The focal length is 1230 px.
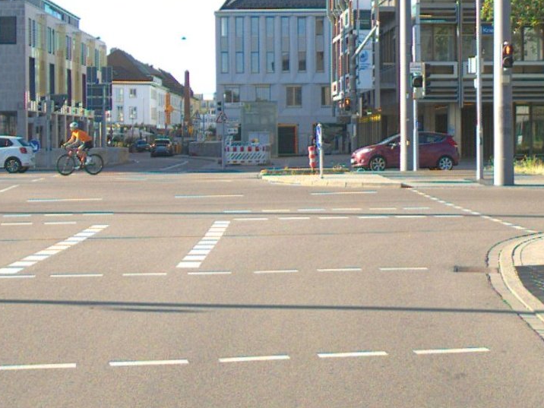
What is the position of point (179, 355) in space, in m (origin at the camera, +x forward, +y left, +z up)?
(8.47, 0.62, -0.97)

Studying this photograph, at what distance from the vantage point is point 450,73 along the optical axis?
217 ft

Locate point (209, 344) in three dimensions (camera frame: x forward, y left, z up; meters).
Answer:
(8.69, 0.43, -0.93)

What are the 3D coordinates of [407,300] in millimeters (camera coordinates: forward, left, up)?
(10864, -1203, -815)

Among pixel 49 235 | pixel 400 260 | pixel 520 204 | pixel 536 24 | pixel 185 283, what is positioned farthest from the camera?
pixel 536 24

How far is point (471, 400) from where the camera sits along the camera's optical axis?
7.04 meters

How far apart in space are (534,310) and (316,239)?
6.62 meters

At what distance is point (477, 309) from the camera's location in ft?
33.9

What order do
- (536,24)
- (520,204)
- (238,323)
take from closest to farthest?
(238,323), (520,204), (536,24)

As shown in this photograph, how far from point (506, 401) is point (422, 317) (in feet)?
9.86

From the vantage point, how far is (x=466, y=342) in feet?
29.0

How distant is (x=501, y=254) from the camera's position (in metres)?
14.8

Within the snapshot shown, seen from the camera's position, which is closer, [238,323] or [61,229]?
[238,323]

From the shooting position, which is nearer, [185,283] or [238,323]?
[238,323]

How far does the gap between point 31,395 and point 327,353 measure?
7.10 ft

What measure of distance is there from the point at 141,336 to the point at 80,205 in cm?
1530

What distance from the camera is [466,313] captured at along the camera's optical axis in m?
10.1

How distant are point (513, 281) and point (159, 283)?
11.6 ft

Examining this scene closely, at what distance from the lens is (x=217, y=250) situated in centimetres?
1541

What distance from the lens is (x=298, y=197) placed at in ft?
84.7

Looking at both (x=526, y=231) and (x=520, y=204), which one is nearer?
(x=526, y=231)

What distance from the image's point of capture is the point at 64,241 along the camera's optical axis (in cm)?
1691

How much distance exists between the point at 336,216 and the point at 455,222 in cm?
228
